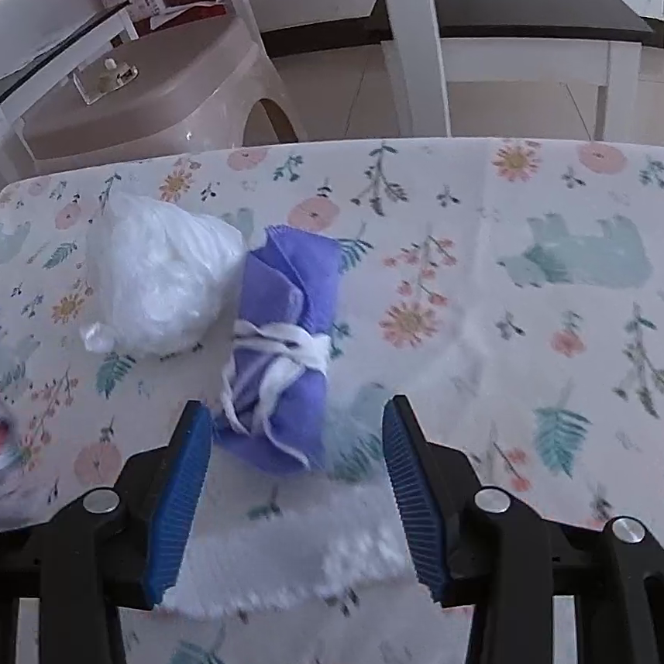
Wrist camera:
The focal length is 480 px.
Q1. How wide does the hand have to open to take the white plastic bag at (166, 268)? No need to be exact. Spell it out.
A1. Fifty-six millimetres.

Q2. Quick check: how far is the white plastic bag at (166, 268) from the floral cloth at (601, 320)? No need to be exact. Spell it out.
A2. One hundred fifty-eight millimetres.

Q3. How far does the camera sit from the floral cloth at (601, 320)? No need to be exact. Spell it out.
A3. One hundred forty-seven millimetres.

